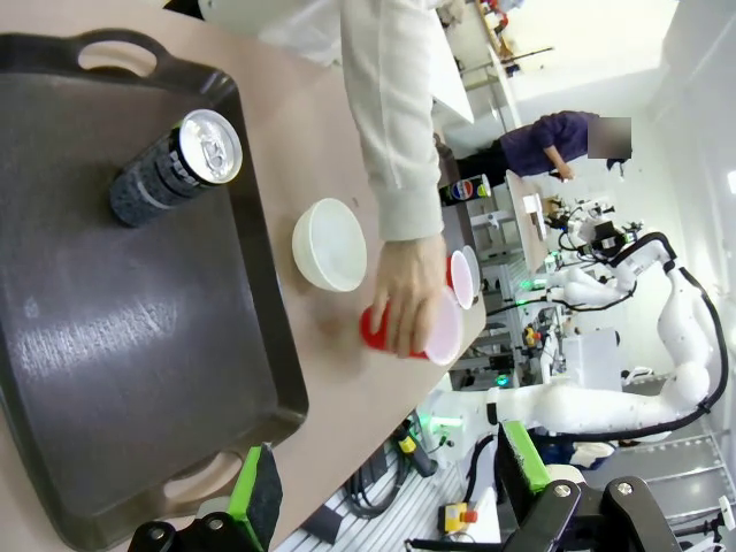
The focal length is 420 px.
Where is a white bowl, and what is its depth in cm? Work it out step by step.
Position in the image: (328, 242)
Edges: (329, 198), (329, 290)
Size in the image = 290 - 198 = 92 px
True size ≈ 10.8 cm
Depth = focal length * true size / size in the image = 420 * 10.8 / 92 = 49.3 cm
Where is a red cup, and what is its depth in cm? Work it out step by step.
Position in the image: (458, 269)
Edges: (455, 251), (463, 308)
Size in the image = sqrt((463 - 455)^2 + (308 - 251)^2) = 58 px
True size ≈ 9.3 cm
Depth = focal length * true size / size in the image = 420 * 9.3 / 58 = 67.3 cm
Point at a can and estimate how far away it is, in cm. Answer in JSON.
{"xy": [196, 158], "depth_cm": 23.2}
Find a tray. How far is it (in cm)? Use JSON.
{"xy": [150, 361], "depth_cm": 29.9}
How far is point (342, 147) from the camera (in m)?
0.622
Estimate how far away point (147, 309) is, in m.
0.305
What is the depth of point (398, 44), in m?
0.393
